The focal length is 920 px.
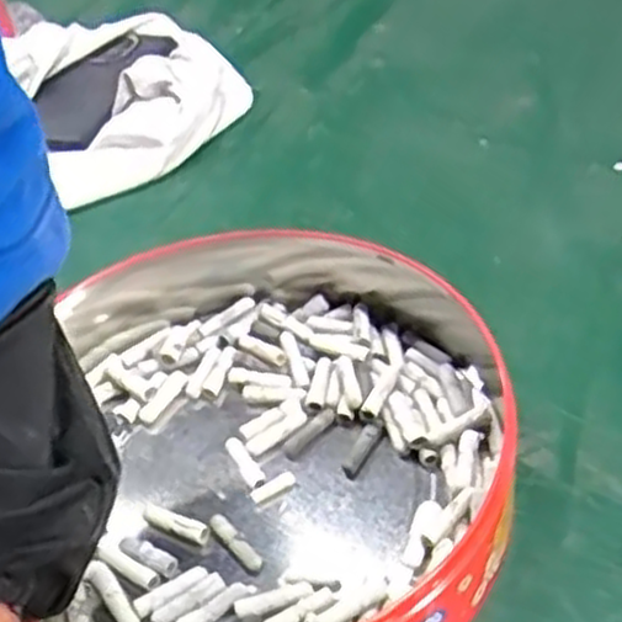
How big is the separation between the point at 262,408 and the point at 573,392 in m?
0.166

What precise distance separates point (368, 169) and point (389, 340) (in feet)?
0.581

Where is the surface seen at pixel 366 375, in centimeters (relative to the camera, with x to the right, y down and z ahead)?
(3.0, 3.4, 49.1)

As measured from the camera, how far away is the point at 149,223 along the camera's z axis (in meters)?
0.658

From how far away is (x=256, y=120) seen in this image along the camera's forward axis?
718mm

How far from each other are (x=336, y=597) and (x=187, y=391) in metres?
0.158

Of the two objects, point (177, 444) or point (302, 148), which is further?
point (302, 148)

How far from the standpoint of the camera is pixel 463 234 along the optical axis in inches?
22.84

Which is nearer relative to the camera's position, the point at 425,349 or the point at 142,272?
the point at 425,349

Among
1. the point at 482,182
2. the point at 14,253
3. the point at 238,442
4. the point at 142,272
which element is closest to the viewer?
the point at 14,253

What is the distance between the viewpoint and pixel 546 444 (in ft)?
1.500

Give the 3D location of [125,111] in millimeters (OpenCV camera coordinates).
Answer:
(-135, -145, 710)

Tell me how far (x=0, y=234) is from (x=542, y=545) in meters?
0.265

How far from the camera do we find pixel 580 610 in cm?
38.4

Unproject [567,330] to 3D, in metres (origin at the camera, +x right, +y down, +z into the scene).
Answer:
(0.147, 0.011, 0.520)

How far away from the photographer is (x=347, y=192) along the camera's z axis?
62.5cm

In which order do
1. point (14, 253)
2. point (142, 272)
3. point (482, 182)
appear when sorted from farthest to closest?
point (482, 182), point (142, 272), point (14, 253)

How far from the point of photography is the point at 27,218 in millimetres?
328

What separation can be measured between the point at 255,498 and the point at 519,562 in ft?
0.430

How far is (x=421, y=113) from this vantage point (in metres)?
0.707

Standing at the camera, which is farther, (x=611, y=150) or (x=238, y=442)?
(x=611, y=150)

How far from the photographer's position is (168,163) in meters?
0.672

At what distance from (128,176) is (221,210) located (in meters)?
0.079
